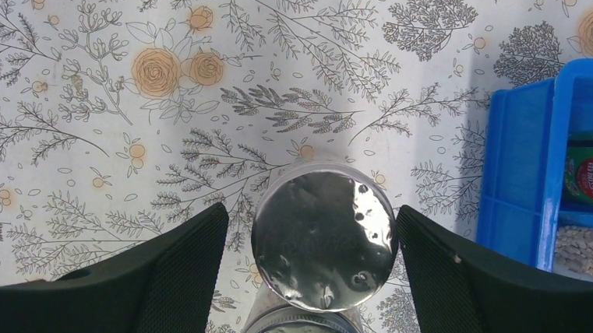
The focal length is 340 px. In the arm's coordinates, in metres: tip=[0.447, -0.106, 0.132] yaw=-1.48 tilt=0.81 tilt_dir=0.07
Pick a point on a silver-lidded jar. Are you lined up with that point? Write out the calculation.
Silver-lidded jar: at (324, 233)
Where the gripper would land if lowered straight down: (313, 209)
Gap right in the image ≈ 0.005 m
Gap up in the image ≈ -0.004 m
Image right, in the arm's axes = (cos(yaw), sin(yaw)) = (cos(-1.48), sin(-1.48)) = (0.091, -0.996)
Image up, in the arm's axes = (-sin(yaw), cos(yaw)) = (0.996, 0.091)
Move = gap right × image right + gap up × image up = 0.005 × (0.091, -0.996) + (-0.004) × (0.996, 0.091) = (-0.004, -0.005) m
New position = tip + move = (0.447, -0.106) + (-0.004, -0.005) = (0.443, -0.111) m
Distance to move = √((-0.004)² + (-0.005)²) = 0.006 m
Lined up (within 0.02 m)? 0.006 < 0.02, so yes
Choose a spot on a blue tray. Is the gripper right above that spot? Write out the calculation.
Blue tray: at (548, 99)
Where the gripper would land if lowered straight down: (313, 209)
Gap right in the image ≈ 0.142 m
Gap up in the image ≈ 0.056 m
Image right, in the arm's axes = (cos(yaw), sin(yaw)) = (cos(-1.48), sin(-1.48)) = (0.091, -0.996)
Image up, in the arm's axes = (-sin(yaw), cos(yaw)) = (0.996, 0.091)
Move = gap right × image right + gap up × image up = 0.142 × (0.091, -0.996) + 0.056 × (0.996, 0.091) = (0.069, -0.136) m
New position = tip + move = (0.447, -0.106) + (0.069, -0.136) = (0.516, -0.242) m
Distance to move = √(0.069² + (-0.136)²) = 0.153 m
Lined up (within 0.02 m)? 0.153 ≥ 0.02, so no
